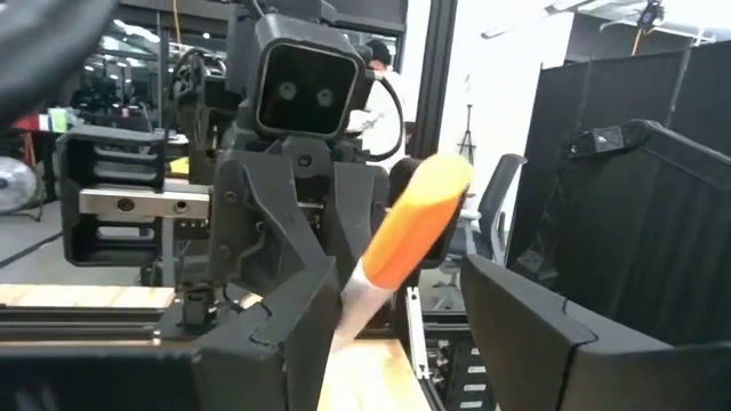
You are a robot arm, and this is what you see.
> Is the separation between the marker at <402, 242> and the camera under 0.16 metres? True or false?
true
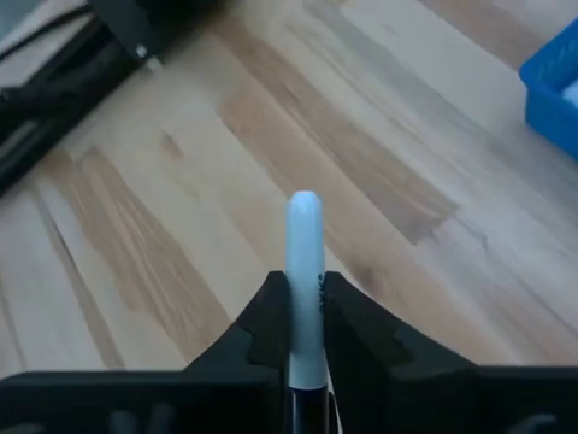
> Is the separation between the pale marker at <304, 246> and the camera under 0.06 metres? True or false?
false
